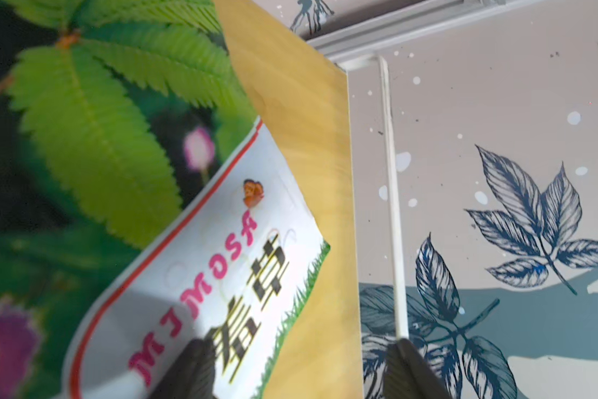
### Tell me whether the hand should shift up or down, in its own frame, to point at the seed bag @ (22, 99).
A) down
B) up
B) up

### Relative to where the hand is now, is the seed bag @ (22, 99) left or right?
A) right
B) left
B) left

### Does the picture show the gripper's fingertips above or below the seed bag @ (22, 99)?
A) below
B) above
A) below

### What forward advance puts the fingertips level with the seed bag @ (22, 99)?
0.5 cm.

